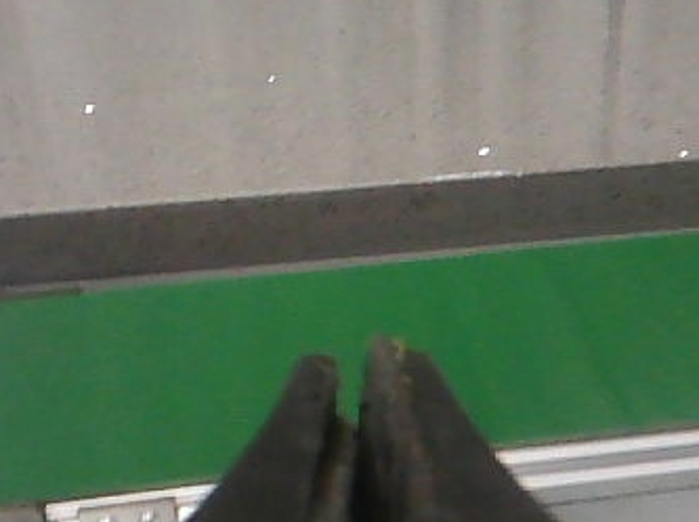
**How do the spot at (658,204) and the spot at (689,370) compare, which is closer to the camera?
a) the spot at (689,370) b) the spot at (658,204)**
a

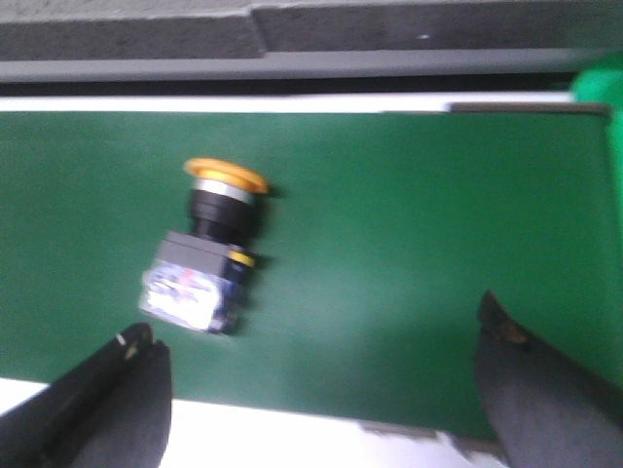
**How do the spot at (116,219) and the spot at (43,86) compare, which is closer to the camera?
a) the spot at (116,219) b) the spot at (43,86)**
a

